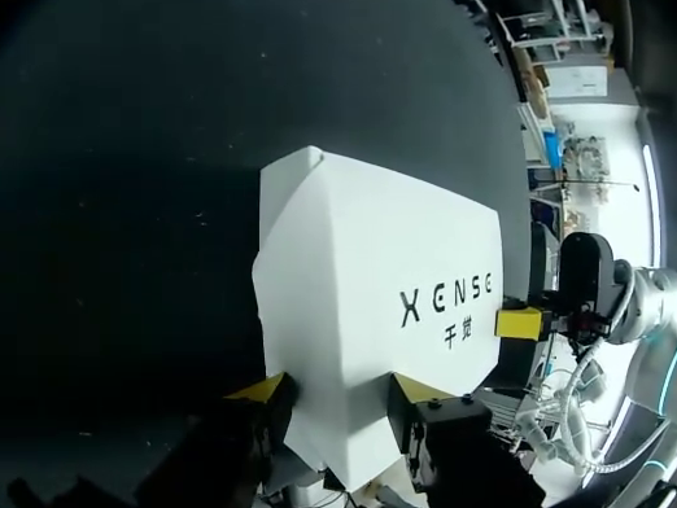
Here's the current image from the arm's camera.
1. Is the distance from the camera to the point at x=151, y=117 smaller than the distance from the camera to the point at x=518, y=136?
yes
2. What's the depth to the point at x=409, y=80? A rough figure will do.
206 mm
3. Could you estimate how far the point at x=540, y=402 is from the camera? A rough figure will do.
1347 mm
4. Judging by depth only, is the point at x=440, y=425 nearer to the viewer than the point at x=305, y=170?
yes
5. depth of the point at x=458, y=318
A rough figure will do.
153 mm
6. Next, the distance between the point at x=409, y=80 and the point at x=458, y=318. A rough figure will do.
204 mm
